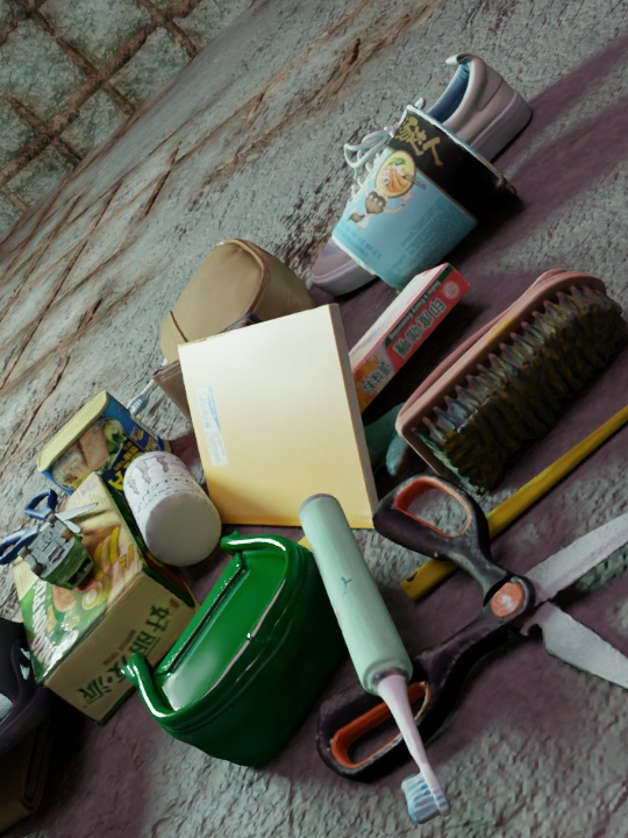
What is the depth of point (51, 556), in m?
0.79
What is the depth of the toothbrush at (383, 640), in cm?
53.4
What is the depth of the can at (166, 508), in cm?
84.9
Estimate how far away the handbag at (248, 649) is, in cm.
62.9
